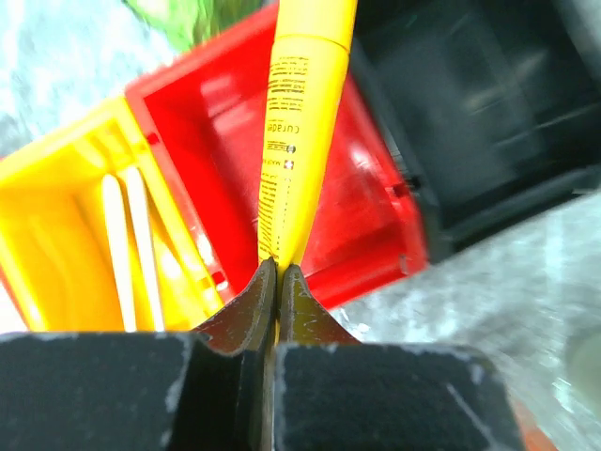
Estimate depth: the yellow bin seen at x=56, y=236.
(A) 52.0 centimetres
(B) 27.5 centimetres
(C) 14.5 centimetres
(D) 7.7 centimetres
(B)
Which has more distance from the camera: the red bin seen at x=208, y=141 or the yellow-orange toothpaste tube seen at x=300, y=123?
(A) the yellow-orange toothpaste tube
(B) the red bin
(B)
Which lies at the greater depth: the surface at x=379, y=308 or the surface at x=188, y=242?
(A) the surface at x=379, y=308
(B) the surface at x=188, y=242
(A)
